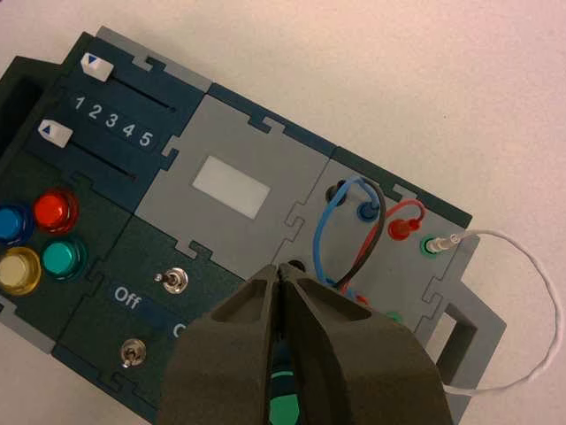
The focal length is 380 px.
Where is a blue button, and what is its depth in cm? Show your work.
Location: (4, 225)
Opposite edges: (6, 206), (6, 241)
Size in pixels = 241 - 206 = 35 px
Physical size ≈ 2.4 cm
Depth = focal length · physical size / size in pixels = 380 · 2.4 / 35 = 26.1 cm
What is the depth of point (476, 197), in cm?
32.3
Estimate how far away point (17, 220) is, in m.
0.26
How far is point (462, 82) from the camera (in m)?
0.34
